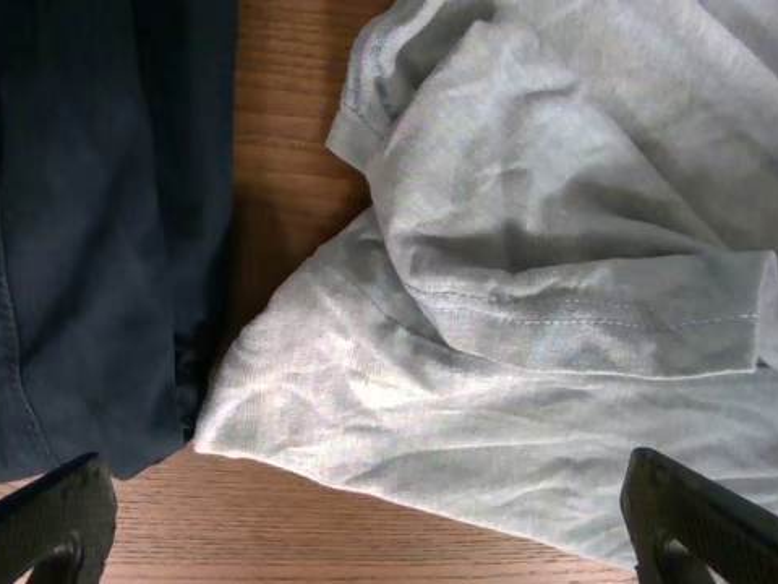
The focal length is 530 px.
Question: I need to line up with the dark navy garment seen at column 41, row 106. How far sideways, in centimeters? Count right as positive.
Answer: -7.9

Question: What move in the gripper's own frame would carry the fingertips to the cloth seen at column 600, row 289, in centimeters? Use signs: + is right and up and forward.
Answer: [6.8, 0.5, 6.8]

Question: What's the along-axis gap between the gripper tips and the dark navy garment seen at column 41, row 106, in centimeters?
Answer: 6.2

